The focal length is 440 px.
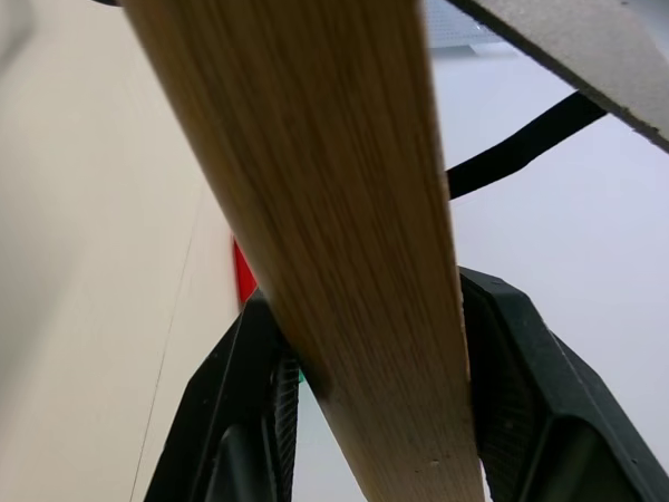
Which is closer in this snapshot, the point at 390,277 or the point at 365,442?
the point at 390,277

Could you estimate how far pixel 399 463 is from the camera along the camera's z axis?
0.084 metres

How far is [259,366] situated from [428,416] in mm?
30

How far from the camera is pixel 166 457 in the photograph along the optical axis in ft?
0.189

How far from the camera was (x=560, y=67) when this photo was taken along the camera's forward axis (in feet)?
0.195

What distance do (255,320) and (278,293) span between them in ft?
0.047

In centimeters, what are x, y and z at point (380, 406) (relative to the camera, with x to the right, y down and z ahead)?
(0.8, 2.5, 7.2)

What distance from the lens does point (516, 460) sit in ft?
0.202

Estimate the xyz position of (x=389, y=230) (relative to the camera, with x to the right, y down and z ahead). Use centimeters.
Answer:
(0.7, -0.3, 5.6)

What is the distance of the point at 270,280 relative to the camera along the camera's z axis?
0.200 ft

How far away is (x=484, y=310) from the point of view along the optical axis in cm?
7.2

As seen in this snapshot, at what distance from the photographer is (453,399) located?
2.78 inches

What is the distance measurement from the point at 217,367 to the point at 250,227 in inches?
0.92

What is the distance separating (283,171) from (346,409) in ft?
0.143

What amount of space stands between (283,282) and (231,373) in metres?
0.016

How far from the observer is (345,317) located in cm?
6.2

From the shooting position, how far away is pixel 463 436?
7.7 cm

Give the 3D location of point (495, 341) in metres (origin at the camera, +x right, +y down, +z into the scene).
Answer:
(0.024, 0.014, 0.066)

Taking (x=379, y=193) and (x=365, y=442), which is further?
(x=365, y=442)

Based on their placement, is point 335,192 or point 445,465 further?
point 445,465
